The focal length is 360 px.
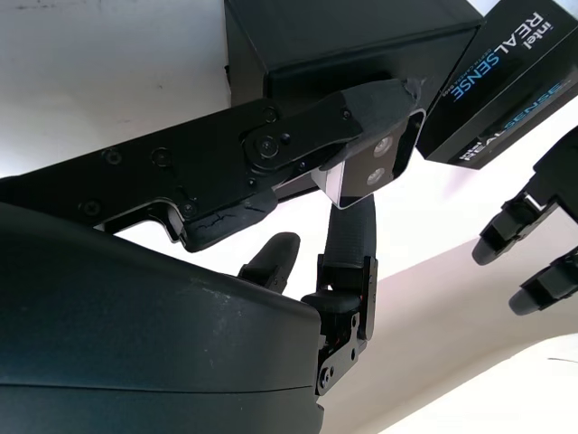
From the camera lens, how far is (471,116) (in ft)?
0.640

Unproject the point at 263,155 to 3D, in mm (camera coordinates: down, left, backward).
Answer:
(-15, 8, -85)

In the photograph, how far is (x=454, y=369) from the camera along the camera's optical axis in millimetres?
949

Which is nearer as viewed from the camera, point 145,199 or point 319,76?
point 145,199

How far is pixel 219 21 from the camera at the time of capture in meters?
0.128

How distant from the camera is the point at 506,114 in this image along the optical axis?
207 mm

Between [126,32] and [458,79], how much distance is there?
6.61 inches

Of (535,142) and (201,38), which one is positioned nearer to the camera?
(201,38)

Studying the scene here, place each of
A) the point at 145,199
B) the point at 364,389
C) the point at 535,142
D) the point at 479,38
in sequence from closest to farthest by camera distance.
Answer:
1. the point at 145,199
2. the point at 479,38
3. the point at 535,142
4. the point at 364,389

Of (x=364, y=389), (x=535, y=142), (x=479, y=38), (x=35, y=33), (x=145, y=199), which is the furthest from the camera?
(x=364, y=389)

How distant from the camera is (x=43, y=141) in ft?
0.454

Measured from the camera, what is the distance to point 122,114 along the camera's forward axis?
0.470ft

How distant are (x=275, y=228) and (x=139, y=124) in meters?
0.161

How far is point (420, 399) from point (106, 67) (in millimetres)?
1010

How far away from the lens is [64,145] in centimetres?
14.4

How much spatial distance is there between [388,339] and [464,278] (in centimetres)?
30.0

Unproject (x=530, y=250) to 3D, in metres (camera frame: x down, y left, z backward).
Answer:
(0.099, -0.702, -1.055)

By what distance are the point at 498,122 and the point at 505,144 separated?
0.040 meters

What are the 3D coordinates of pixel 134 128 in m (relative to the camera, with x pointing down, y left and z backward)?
(-0.038, 0.070, -0.152)

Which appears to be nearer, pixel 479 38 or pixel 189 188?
pixel 189 188

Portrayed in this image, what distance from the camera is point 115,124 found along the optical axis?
0.146 m

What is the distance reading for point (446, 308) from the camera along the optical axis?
1.006m

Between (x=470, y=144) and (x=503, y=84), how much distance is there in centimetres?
4.5
